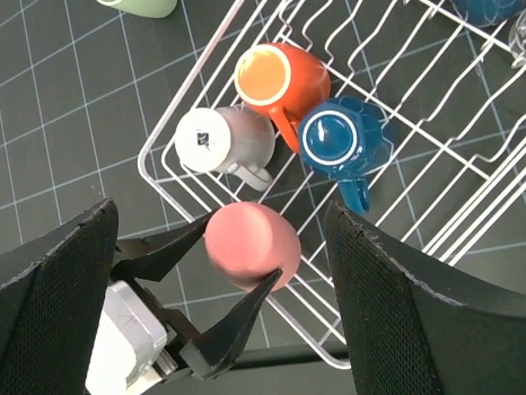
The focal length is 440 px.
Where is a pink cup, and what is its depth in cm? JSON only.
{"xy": [251, 242], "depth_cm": 33.1}
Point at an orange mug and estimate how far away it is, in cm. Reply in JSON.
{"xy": [280, 80], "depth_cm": 41.1}
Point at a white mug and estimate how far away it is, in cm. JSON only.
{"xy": [230, 139], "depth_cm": 44.3}
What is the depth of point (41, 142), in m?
0.749
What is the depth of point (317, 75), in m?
0.449
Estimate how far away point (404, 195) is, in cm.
47.6
